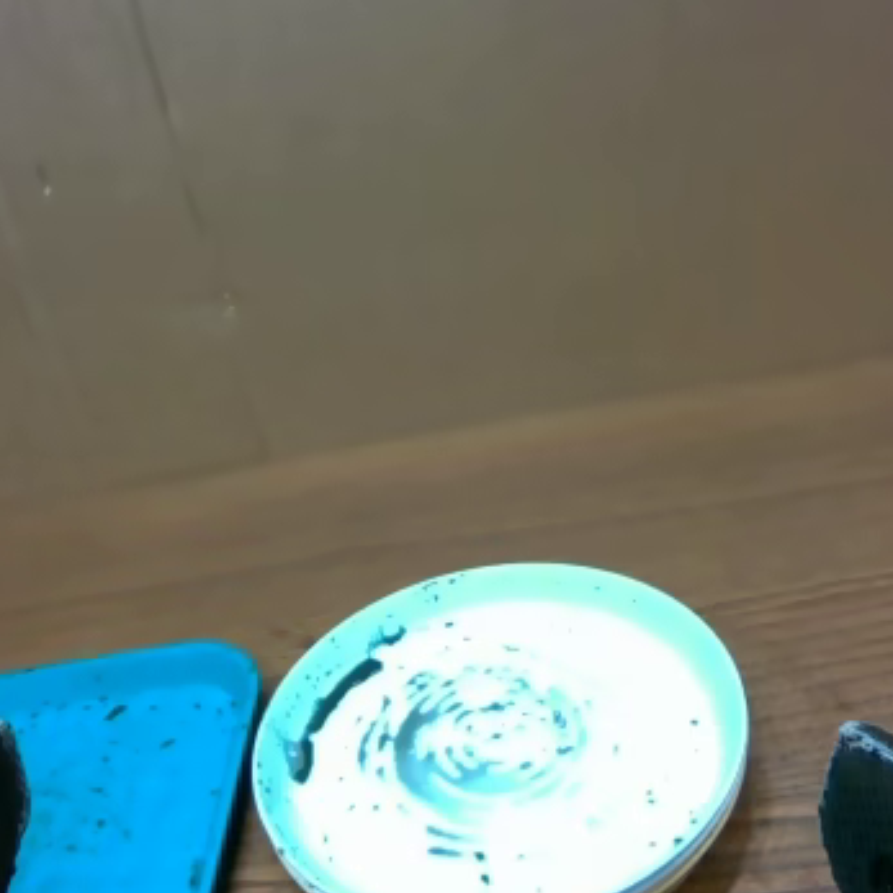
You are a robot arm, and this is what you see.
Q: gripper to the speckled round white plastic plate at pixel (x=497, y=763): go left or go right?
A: Right.
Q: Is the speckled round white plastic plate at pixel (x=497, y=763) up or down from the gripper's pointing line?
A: Down.
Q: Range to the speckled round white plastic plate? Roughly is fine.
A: 31 cm.
